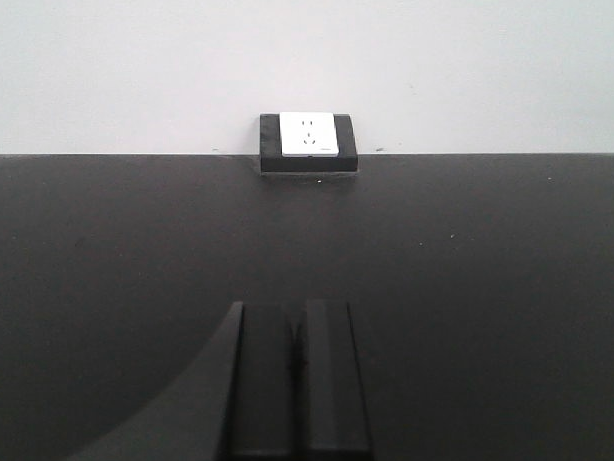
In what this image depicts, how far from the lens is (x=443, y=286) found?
470mm

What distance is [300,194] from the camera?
66.7cm

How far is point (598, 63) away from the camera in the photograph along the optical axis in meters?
0.82

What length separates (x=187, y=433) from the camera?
0.245 ft

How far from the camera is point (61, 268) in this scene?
47.0cm

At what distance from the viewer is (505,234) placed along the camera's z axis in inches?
22.79

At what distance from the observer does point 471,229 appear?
23.11 inches

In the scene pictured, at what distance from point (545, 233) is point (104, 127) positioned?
64.5cm

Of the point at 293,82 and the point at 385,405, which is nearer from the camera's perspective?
the point at 385,405

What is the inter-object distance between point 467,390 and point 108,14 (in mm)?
670

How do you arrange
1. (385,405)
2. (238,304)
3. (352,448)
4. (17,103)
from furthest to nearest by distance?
1. (17,103)
2. (385,405)
3. (238,304)
4. (352,448)

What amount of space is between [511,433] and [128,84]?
2.227 ft

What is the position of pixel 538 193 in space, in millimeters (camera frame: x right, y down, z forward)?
(324, -52, 703)

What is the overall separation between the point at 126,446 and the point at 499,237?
0.56 metres

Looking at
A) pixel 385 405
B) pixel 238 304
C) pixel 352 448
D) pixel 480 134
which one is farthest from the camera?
pixel 480 134

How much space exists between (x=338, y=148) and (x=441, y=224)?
226 millimetres

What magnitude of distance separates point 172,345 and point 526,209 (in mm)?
484

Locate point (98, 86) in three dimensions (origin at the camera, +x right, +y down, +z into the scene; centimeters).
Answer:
(-31.6, -21.9, 73.8)

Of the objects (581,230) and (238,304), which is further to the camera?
(581,230)

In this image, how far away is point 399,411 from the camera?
13.69 inches

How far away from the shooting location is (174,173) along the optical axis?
722 mm

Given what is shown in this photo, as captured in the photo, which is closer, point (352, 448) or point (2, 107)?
point (352, 448)

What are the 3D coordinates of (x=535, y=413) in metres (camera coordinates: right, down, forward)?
(0.149, 0.119, 0.334)
